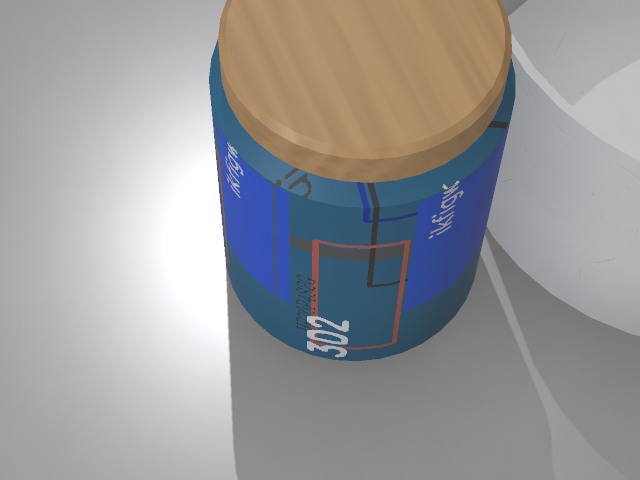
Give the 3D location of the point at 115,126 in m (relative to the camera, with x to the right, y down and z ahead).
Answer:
(-0.073, -0.040, 0.502)

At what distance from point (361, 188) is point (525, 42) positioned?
6.83 inches

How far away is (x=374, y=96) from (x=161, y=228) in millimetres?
141

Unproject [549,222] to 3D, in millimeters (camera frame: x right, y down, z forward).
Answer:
(71, -5, 440)

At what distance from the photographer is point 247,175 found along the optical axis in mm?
381

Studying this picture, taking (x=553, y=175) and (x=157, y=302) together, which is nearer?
(x=553, y=175)

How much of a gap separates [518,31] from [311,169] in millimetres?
183

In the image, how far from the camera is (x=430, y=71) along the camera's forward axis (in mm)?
367

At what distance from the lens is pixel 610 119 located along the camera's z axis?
19.75 inches

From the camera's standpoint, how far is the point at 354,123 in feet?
1.176

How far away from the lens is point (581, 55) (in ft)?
1.692

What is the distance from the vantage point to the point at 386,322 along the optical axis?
1.410 feet

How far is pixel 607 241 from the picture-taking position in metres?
0.425

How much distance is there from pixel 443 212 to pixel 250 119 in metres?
0.059

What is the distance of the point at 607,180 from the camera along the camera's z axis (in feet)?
1.314

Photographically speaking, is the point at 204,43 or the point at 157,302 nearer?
the point at 157,302

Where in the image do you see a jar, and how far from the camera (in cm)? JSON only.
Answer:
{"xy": [358, 163], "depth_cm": 35.7}

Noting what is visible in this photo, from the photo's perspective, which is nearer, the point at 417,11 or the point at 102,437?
the point at 417,11
